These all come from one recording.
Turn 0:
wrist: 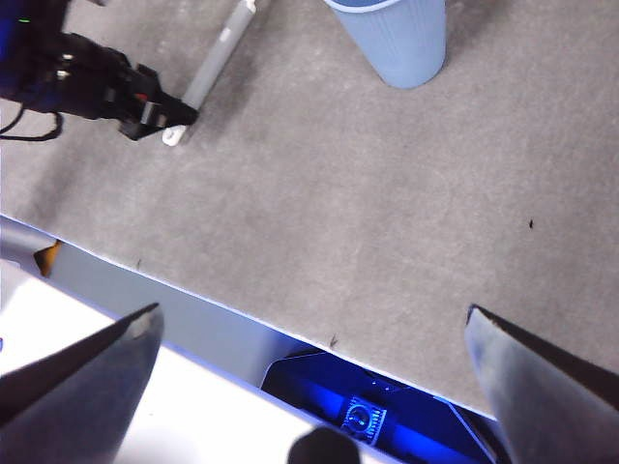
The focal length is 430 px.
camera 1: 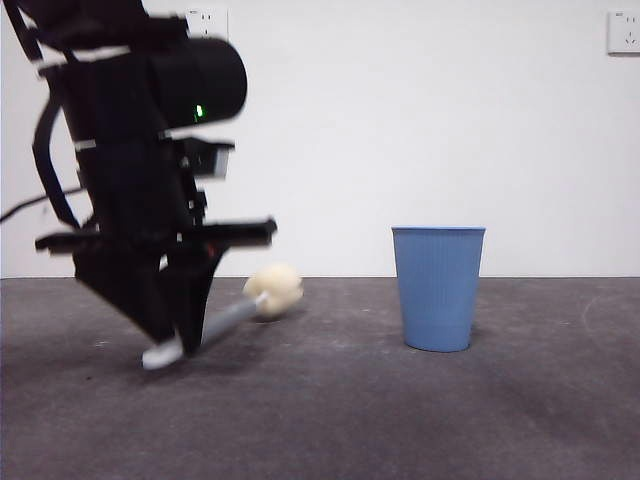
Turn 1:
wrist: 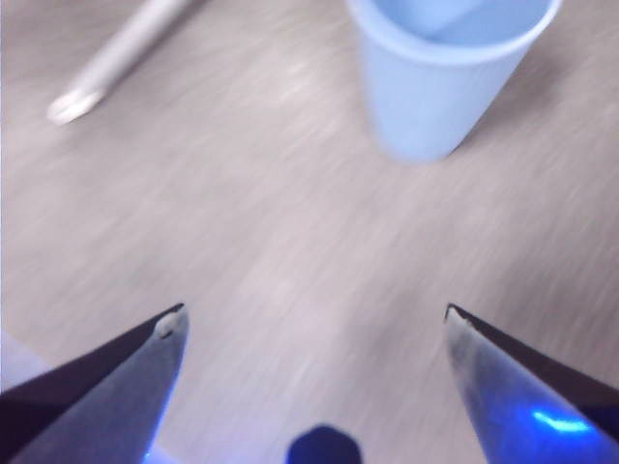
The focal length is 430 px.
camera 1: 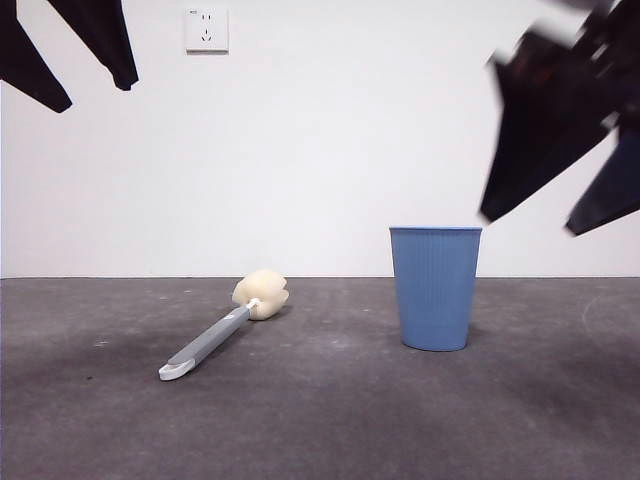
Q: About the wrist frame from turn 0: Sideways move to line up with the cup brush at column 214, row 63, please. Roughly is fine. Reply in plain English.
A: It comes to 11 centimetres to the left.
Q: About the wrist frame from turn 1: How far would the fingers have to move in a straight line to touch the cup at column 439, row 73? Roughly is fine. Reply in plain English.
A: 11 centimetres.
